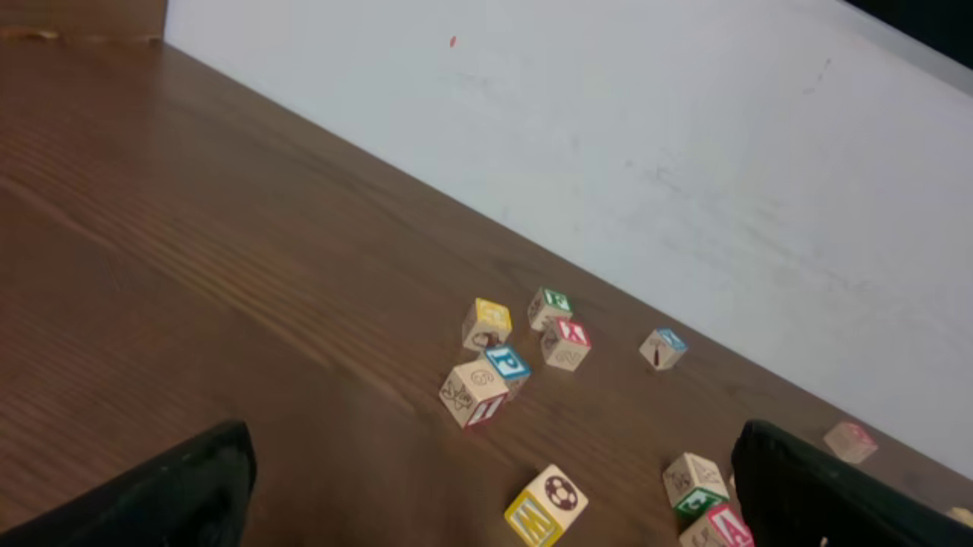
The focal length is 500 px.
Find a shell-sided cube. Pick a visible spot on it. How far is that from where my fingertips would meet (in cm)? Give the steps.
Where the fingertips would meet: pixel (484, 448), depth ≈ 9.5 cm
Shell-sided cube: pixel (566, 342), depth ≈ 41.6 cm
Forward = object depth - fingertip depth = 41.6 - 9.5 = 32.1 cm
Right of the fingertips ≈ 6.6 cm
Down from the fingertips ≈ 2.4 cm
Straight-line distance = √(forward² + right² + down²) = √(32.1² + 6.6² + 2.4²) = 32.9 cm
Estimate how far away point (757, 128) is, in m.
0.52
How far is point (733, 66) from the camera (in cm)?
50.3
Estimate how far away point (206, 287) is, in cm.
32.8
